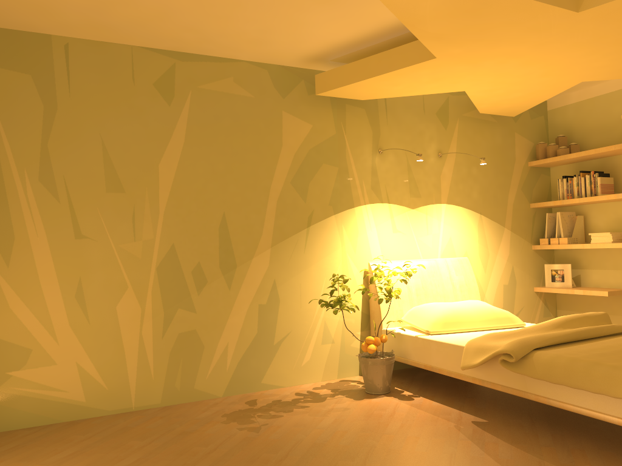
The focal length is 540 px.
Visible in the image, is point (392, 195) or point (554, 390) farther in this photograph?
point (392, 195)

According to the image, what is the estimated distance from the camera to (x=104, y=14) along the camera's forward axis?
10.2 feet

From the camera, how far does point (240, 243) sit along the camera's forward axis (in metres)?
3.85

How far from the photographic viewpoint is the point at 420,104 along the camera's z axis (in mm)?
4625

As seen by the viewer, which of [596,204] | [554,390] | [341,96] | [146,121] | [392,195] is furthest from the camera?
[596,204]

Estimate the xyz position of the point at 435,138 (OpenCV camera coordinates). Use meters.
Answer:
(1.08, -0.83, 4.68)

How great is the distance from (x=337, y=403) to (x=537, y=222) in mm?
2899

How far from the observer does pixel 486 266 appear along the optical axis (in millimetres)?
4876

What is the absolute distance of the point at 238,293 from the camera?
12.6ft

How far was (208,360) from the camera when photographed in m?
3.71

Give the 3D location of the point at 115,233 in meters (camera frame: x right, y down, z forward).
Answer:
(-1.26, 0.00, 3.47)

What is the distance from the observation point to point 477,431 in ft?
9.45

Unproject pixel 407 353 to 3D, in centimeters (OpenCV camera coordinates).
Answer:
(68, 85, 381)

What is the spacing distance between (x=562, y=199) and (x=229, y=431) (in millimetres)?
3654

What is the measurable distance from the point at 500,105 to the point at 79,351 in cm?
368

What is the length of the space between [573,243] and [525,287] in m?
0.59

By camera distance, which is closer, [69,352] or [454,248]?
[69,352]

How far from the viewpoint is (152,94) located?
3617mm

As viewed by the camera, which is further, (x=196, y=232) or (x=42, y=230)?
(x=196, y=232)

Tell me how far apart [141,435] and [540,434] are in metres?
2.16

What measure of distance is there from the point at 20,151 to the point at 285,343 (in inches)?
85.1

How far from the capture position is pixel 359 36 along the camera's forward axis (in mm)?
3558

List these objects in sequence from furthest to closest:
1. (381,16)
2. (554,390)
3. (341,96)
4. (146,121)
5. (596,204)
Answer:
(596,204) > (341,96) > (146,121) > (381,16) > (554,390)
